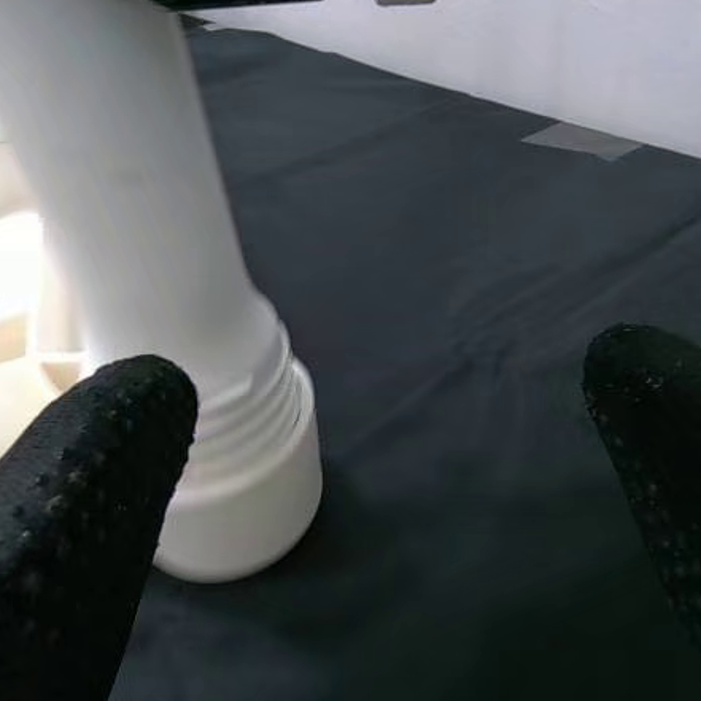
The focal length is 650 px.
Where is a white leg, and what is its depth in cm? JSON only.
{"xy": [83, 64], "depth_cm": 12.6}
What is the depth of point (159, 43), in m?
0.13
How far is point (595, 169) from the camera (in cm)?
38.8
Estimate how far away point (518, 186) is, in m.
0.38
